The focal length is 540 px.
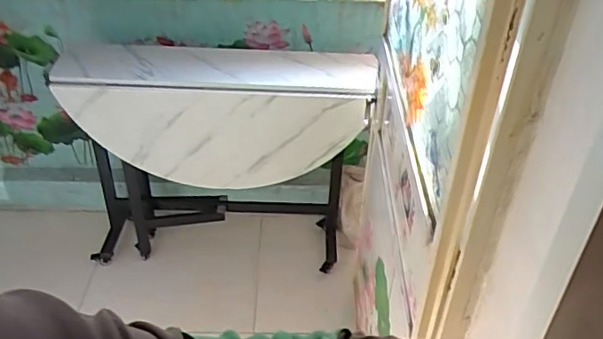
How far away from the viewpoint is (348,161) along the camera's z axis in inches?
85.86

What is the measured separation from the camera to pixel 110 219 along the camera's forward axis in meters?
2.048

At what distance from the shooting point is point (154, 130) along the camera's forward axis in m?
1.565

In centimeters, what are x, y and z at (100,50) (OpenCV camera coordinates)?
(-60.8, -36.1, 164.2)

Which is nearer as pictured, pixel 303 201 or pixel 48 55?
pixel 48 55

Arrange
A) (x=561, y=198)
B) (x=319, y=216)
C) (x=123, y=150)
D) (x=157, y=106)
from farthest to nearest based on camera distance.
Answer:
(x=319, y=216) → (x=123, y=150) → (x=157, y=106) → (x=561, y=198)

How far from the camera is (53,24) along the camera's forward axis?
168.1 cm

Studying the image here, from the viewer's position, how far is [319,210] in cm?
207.8

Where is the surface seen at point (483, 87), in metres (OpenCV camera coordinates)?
(0.201, -0.090, 0.597)

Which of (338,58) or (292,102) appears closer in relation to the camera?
(292,102)

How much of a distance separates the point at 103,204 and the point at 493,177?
5.826 ft

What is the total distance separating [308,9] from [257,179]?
0.542 meters

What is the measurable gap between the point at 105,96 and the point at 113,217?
65.9cm

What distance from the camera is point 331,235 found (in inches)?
83.48

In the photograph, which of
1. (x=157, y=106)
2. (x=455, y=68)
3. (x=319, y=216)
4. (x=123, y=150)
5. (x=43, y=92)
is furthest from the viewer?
(x=319, y=216)

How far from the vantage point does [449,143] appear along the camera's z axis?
0.721 metres

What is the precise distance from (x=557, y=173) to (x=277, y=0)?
1165 millimetres

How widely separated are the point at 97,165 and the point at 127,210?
20.6cm

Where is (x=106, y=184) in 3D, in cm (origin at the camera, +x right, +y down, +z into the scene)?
(-73.5, 5.5, 204.8)

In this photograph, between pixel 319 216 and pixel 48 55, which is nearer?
pixel 48 55

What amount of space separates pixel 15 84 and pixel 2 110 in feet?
0.454

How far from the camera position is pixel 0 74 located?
183.0cm

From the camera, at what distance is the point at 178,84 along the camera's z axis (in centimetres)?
149.2
